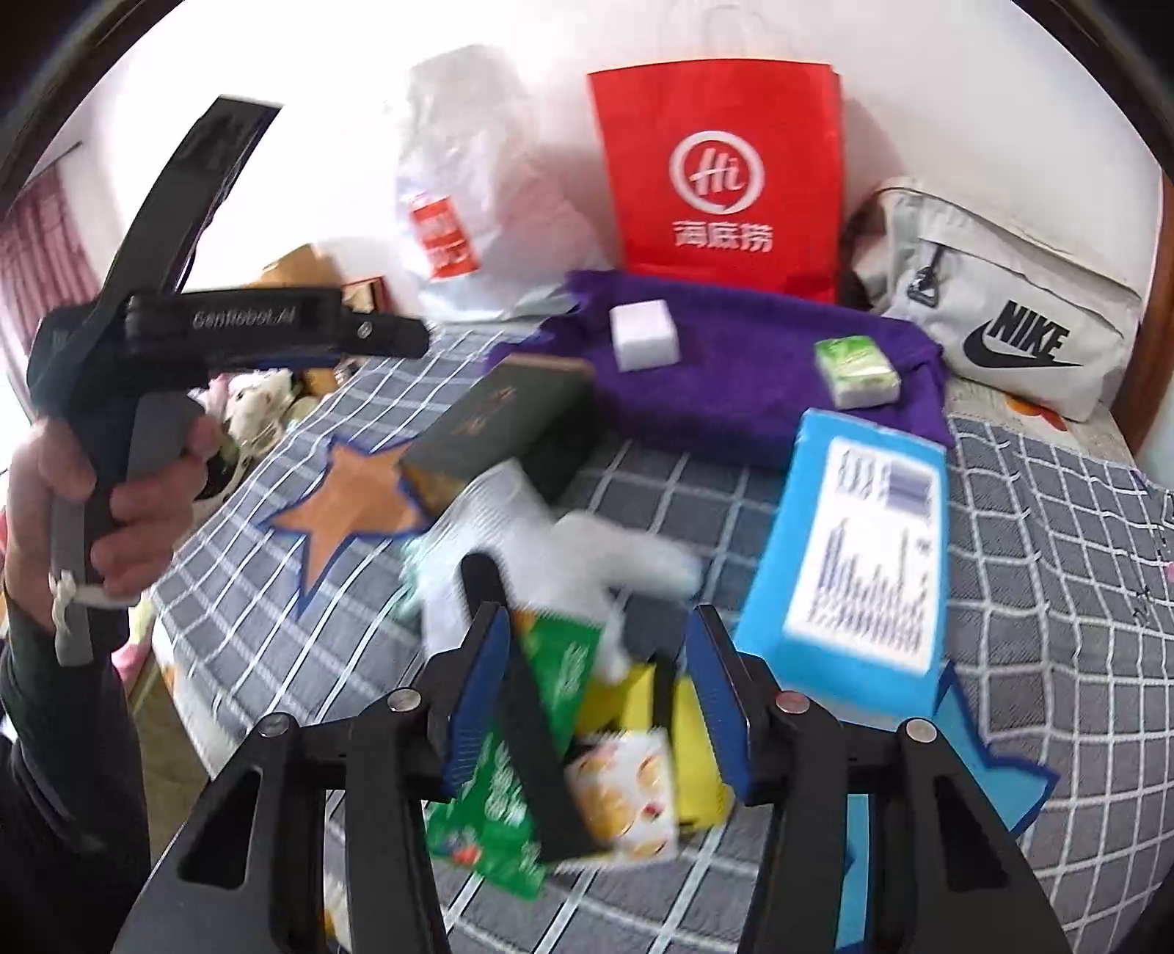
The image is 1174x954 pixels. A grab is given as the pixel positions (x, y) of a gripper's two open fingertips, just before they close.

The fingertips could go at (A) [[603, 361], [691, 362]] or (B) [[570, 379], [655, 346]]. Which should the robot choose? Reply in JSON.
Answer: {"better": "A", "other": "finger_hits_object"}

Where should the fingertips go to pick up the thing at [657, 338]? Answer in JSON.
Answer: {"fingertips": [[605, 348], [682, 338]]}

